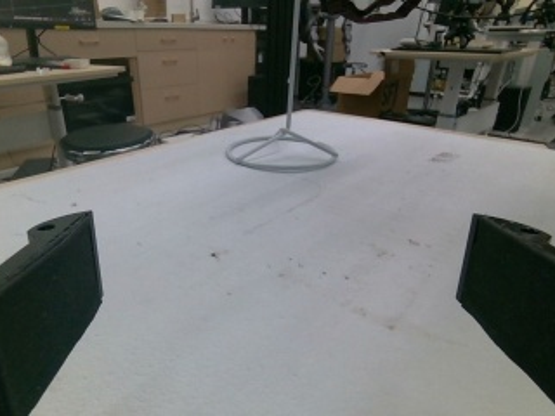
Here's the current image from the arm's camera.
Which object has the greater depth, the spot at pixel 205,233 or the spot at pixel 106,70?

spot at pixel 106,70

From the camera's viewpoint, is the spot at pixel 535,134 closer in than the spot at pixel 231,377? Return a boolean.

false

Tell me how far into the scene the spot at pixel 250,66 sits, measured from the camera. Report lengths in metres.

3.49

Is it the case that the spot at pixel 333,359 is closer to the camera than the spot at pixel 179,39? Return a boolean.

true

Estimate the true distance between the spot at pixel 205,233 and the spot at pixel 535,134. Report lengths in metres.

3.53

how far away is the spot at pixel 231,377 from the spot at pixel 179,39
Report lengths in metres.

3.06

